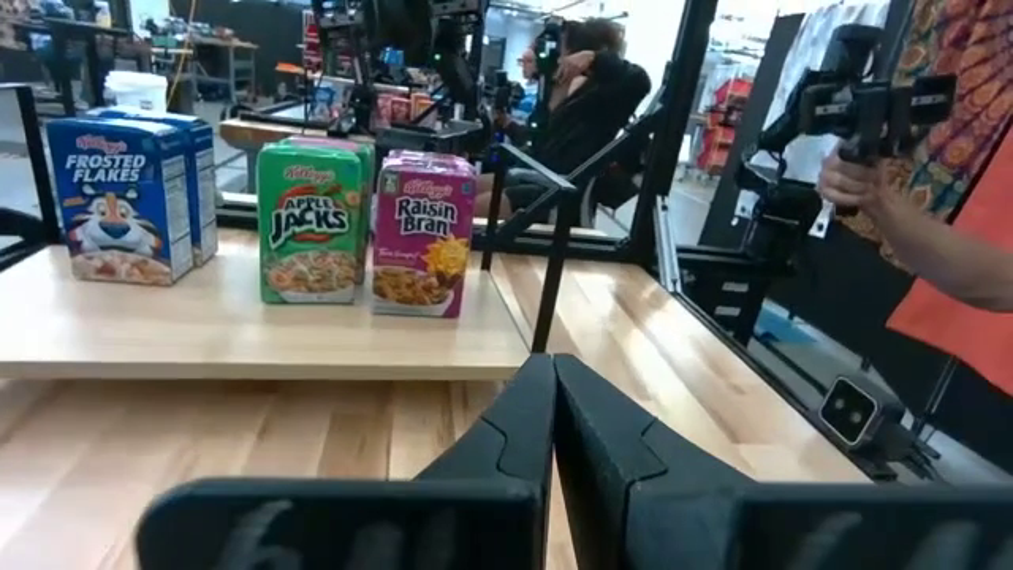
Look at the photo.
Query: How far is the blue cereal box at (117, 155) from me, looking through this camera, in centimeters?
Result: 37.2
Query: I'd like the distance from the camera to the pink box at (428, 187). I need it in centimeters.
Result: 39.1
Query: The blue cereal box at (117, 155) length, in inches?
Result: 4.9
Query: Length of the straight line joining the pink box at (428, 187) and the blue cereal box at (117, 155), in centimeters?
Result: 22.7
